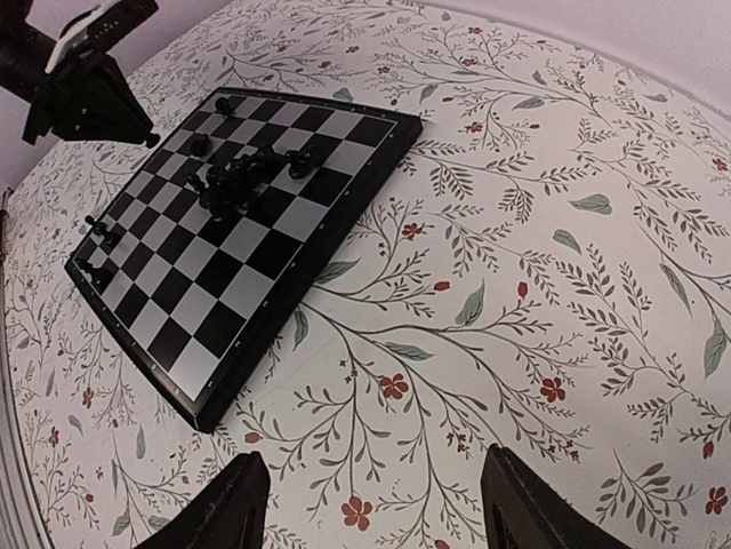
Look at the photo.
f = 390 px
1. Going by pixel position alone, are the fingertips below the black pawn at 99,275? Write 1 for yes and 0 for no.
1.
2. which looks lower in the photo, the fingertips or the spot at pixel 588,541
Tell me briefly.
In the photo, the spot at pixel 588,541 appears lower than the fingertips.
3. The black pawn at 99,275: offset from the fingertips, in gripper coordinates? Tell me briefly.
Move 24.1 cm left, 4.1 cm down and 20.5 cm forward.
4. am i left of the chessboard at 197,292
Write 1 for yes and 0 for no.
0
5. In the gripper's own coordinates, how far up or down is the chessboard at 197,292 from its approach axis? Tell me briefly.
The gripper should go 3.9 cm down.
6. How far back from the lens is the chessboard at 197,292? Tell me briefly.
It's about 26.5 cm away.
